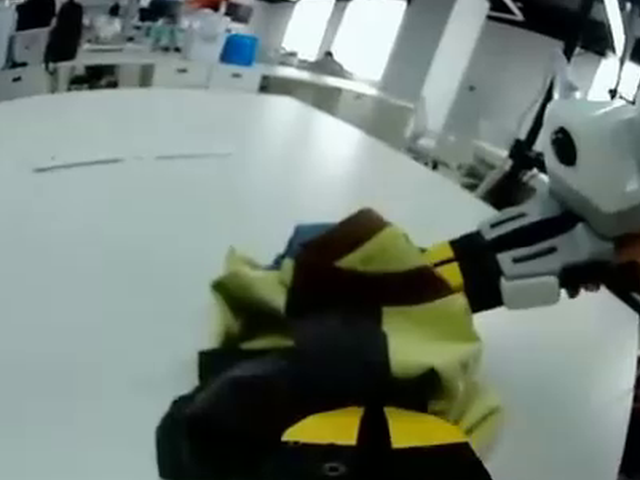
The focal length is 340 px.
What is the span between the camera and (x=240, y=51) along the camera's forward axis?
220.7 centimetres

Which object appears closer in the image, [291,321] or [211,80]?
[291,321]

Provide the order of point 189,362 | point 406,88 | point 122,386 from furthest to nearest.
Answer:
1. point 406,88
2. point 189,362
3. point 122,386

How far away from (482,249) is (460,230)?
27.7 cm

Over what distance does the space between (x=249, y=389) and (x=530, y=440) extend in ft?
0.579

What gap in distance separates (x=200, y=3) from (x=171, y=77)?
4460mm

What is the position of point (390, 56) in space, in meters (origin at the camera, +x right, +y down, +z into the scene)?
(0.869, -2.538, 4.105)

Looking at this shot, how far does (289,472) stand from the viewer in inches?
2.69

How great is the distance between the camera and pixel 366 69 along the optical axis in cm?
498.6

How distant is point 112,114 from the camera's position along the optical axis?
54.5 centimetres

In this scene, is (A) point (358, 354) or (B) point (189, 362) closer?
(A) point (358, 354)

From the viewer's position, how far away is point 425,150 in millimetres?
3288

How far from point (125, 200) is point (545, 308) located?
0.459 metres

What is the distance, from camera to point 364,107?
3.043 metres

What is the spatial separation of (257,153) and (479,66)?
503.4cm

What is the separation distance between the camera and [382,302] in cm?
15.5

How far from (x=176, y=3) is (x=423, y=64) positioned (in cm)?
420.8

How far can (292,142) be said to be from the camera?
1.971 feet

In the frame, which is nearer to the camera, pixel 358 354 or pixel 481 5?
pixel 358 354

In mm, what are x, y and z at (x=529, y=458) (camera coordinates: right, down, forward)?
(122, 132, 144)

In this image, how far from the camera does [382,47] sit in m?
4.728

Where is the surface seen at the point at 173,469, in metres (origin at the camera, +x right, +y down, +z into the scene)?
(-0.069, 0.096, 0.113)

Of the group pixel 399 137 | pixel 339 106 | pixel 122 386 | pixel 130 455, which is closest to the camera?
pixel 130 455
